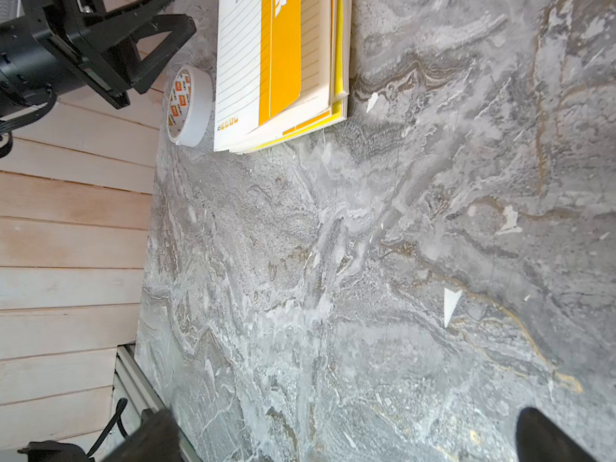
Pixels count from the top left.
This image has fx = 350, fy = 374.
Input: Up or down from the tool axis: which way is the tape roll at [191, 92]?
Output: up
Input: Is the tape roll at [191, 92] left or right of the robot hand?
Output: left
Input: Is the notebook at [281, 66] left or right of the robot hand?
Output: left
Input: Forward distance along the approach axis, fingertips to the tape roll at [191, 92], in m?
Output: around 0.386 meters
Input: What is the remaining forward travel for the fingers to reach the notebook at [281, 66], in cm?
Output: around 21.7 centimeters
